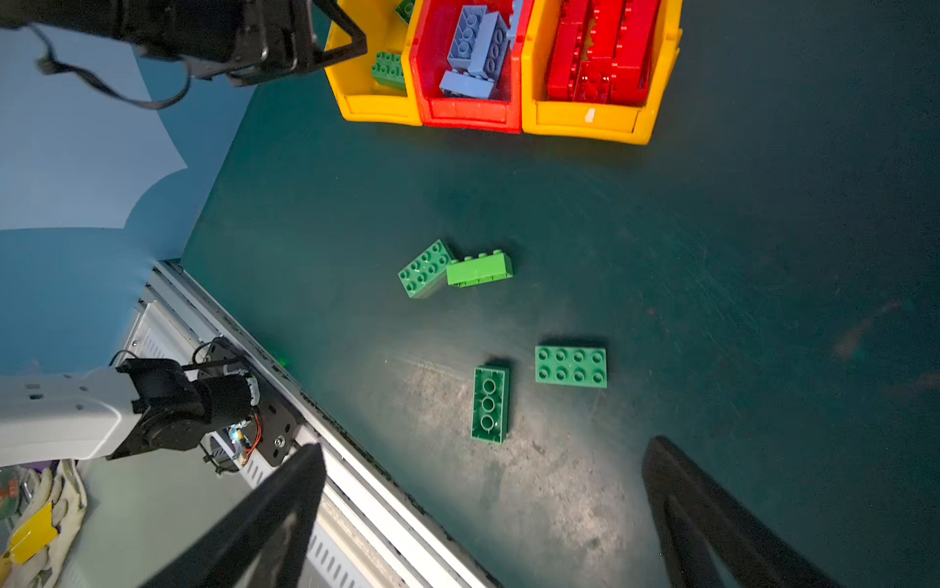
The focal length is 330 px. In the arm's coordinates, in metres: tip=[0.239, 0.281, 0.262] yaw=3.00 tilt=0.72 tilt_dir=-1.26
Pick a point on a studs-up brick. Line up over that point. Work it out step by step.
Studs-up brick: pixel (571, 366)
Where the gripper would land: (554, 375)
Error right in the image: about 0.015 m
Error up in the image: about 0.007 m
Image right, in the arm's axes = (cos(yaw), sin(yaw)) = (cos(3.00), sin(3.00)) = (-0.990, 0.141)
Image up, in the arm's axes = (-sin(yaw), cos(yaw)) = (-0.141, -0.990)
Move = error right * image right + error up * image up = 0.015 * (-0.990, 0.141) + 0.007 * (-0.141, -0.990) = (-0.016, -0.005) m
Target = tip + move = (0.239, 0.281) + (-0.016, -0.005) = (0.223, 0.276) m
Length of the move = sqrt((-0.016)^2 + (-0.005)^2) = 0.017 m
Lined up to begin with (within 0.02 m)? 0.017 < 0.02, so yes
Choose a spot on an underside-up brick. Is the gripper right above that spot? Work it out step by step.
Underside-up brick: pixel (490, 404)
Where the gripper would land: (554, 375)
Error right in the image: about -0.064 m
Error up in the image: about -0.030 m
Image right, in the arm's axes = (cos(yaw), sin(yaw)) = (cos(3.00), sin(3.00)) = (-0.990, 0.141)
Image up, in the arm's axes = (-sin(yaw), cos(yaw)) = (-0.141, -0.990)
Move = error right * image right + error up * image up = -0.064 * (-0.990, 0.141) + (-0.030) * (-0.141, -0.990) = (0.068, 0.021) m
Target = tip + move = (0.239, 0.281) + (0.068, 0.021) = (0.307, 0.302) m
Length of the move = sqrt(0.068^2 + 0.021^2) = 0.071 m
Lined up (within 0.02 m)? 0.071 >= 0.02, so no
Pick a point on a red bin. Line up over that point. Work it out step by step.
Red bin: pixel (468, 109)
Where the gripper would land: (554, 375)
Error right in the image: about -0.075 m
Error up in the image: about 0.253 m
Image right, in the arm's axes = (cos(yaw), sin(yaw)) = (cos(3.00), sin(3.00)) = (-0.990, 0.141)
Image up, in the arm's axes = (-sin(yaw), cos(yaw)) = (-0.141, -0.990)
Move = error right * image right + error up * image up = -0.075 * (-0.990, 0.141) + 0.253 * (-0.141, -0.990) = (0.039, -0.261) m
Target = tip + move = (0.239, 0.281) + (0.039, -0.261) = (0.278, 0.020) m
Length of the move = sqrt(0.039^2 + (-0.261)^2) = 0.264 m
Lined up to begin with (within 0.02 m)? 0.264 >= 0.02, so no
